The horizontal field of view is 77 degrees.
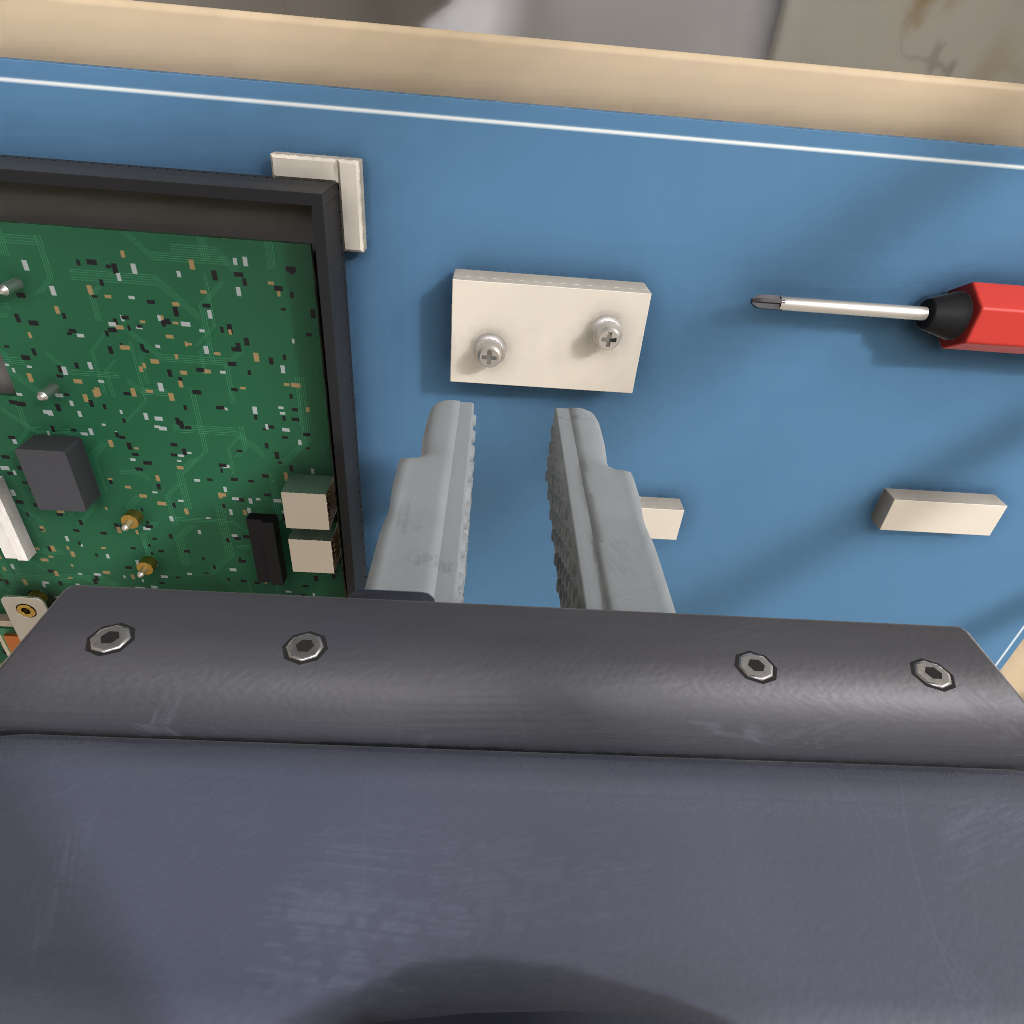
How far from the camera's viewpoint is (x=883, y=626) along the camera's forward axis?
80mm

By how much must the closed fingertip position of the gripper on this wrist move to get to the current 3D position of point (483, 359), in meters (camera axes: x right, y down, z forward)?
(-0.009, -0.028, 0.031)

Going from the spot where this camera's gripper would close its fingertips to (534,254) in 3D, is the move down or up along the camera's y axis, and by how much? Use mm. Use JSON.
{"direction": "up", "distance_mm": 60}

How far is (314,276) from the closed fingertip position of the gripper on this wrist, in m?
0.083

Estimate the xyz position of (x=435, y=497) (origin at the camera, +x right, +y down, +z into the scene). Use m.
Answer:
(-0.014, -0.003, 0.119)

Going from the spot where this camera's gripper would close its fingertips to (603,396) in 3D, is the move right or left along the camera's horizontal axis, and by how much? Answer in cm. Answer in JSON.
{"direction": "right", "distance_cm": 3.2}

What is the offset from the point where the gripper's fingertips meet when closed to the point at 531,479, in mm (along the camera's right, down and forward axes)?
(7, 6, 79)

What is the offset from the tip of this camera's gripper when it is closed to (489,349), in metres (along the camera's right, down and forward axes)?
(-0.007, -0.030, 0.029)

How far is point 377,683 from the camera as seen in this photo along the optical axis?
2.65 inches

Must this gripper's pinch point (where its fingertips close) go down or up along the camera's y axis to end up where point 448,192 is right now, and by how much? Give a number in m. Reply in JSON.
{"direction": "up", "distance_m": 0.074}

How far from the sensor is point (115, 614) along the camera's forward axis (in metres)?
0.073

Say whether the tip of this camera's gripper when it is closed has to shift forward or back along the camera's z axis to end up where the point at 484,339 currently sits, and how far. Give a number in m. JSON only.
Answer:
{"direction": "forward", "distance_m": 0.032}

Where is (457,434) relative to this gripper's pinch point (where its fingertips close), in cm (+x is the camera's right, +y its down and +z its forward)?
(-1.2, 0.1, -2.1)

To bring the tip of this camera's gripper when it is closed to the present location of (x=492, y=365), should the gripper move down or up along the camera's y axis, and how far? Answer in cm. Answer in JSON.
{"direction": "up", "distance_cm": 2.6}

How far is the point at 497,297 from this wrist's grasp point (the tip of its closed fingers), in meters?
0.054

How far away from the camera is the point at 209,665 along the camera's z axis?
0.068 m

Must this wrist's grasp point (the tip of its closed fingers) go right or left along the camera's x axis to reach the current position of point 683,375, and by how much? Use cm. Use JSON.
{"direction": "right", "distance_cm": 5.8}
